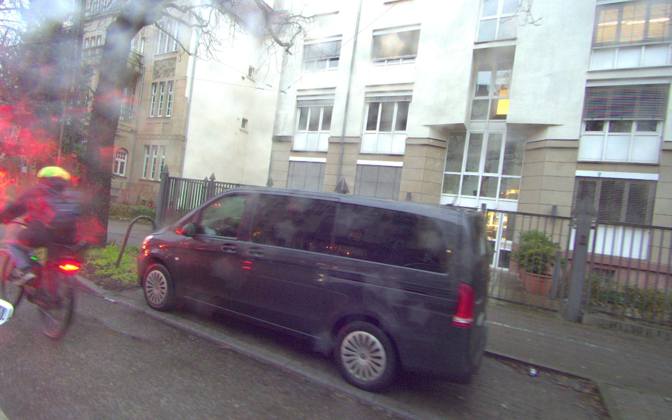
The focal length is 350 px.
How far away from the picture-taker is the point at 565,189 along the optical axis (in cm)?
1184

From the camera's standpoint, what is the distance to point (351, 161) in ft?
51.5

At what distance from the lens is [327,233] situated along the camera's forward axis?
3.75 meters

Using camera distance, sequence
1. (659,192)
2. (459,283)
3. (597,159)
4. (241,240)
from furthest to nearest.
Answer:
(597,159), (659,192), (241,240), (459,283)

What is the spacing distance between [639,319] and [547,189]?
6.70 meters

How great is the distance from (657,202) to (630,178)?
101cm

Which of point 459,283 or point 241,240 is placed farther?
point 241,240

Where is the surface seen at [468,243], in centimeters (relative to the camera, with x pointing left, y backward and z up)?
(-114, -299, -20)

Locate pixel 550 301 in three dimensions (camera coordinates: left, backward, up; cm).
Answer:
(-515, -836, -191)

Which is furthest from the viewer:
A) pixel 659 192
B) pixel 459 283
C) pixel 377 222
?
pixel 659 192

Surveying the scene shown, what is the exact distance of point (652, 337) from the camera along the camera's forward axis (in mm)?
6102

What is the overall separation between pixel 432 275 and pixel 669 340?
19.4ft

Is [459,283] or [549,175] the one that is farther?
[549,175]

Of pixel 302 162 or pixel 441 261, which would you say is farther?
pixel 302 162

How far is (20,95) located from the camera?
17899 millimetres

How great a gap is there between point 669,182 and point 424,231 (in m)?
12.0

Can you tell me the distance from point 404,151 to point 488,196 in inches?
171

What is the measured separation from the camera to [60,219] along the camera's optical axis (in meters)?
3.35

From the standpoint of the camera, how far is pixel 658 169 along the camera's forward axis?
1074 cm

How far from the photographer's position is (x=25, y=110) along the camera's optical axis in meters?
17.7

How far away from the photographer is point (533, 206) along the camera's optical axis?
1239 cm

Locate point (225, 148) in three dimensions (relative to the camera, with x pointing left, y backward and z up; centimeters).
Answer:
(801, -2464, 484)

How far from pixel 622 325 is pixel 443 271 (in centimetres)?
554
